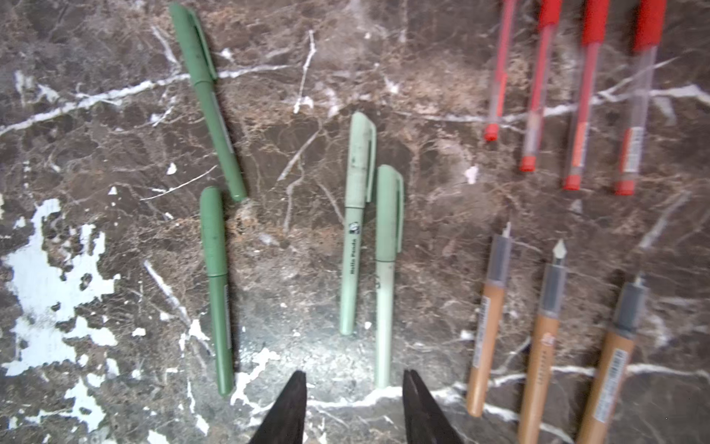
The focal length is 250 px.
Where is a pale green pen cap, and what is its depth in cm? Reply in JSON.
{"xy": [390, 182], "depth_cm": 16.0}
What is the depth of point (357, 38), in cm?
17.3
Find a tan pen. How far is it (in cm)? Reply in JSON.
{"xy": [494, 289], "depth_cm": 15.7}
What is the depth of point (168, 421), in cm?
19.0
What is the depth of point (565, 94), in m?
0.159
